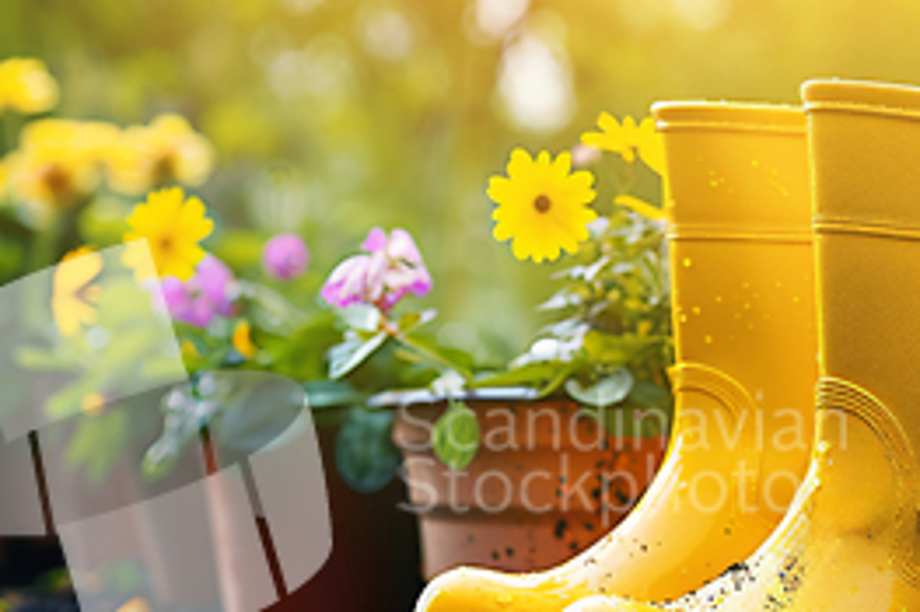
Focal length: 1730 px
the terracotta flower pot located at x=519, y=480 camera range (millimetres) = 966
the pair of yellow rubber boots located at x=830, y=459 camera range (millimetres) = 818
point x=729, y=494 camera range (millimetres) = 889
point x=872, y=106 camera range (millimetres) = 783
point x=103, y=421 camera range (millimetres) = 1268
